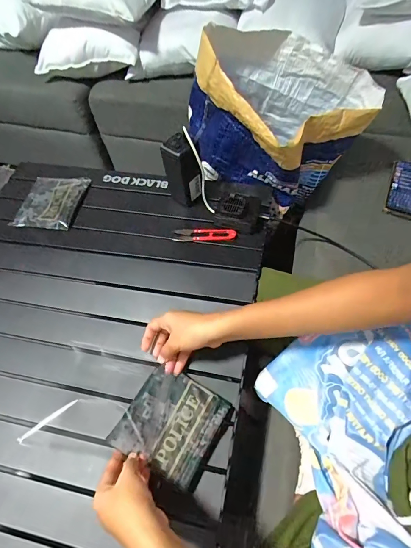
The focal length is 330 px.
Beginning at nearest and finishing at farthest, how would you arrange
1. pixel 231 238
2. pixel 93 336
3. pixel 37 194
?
pixel 93 336 < pixel 231 238 < pixel 37 194

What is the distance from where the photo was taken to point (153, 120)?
1.045 metres

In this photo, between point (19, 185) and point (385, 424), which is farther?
point (19, 185)

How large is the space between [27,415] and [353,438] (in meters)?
0.454

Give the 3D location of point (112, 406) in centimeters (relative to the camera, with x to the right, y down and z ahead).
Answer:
(-13.6, 19.2, 47.7)

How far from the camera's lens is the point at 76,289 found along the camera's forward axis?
22.80 inches

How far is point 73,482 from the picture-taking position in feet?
1.422

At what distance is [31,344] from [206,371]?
0.963 ft

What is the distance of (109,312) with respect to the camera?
552 millimetres

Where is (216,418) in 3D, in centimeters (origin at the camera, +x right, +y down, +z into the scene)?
(1.5, 19.5, 44.3)

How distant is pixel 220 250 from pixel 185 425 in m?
0.306

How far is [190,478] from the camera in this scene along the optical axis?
40.7 cm

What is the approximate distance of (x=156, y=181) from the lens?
718 millimetres

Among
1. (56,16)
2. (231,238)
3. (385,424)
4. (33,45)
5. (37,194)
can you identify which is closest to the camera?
(385,424)

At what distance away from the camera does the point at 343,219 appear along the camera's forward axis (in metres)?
0.676

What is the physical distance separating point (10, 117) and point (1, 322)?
963 millimetres

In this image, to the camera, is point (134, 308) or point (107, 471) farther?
point (134, 308)

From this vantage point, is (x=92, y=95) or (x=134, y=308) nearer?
(x=134, y=308)

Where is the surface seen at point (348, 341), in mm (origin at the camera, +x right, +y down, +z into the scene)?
(201, 94, 461)

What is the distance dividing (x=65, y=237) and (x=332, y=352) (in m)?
0.517

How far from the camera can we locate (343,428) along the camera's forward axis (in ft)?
1.416

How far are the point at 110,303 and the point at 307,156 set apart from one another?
46.7cm

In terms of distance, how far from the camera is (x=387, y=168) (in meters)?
0.728
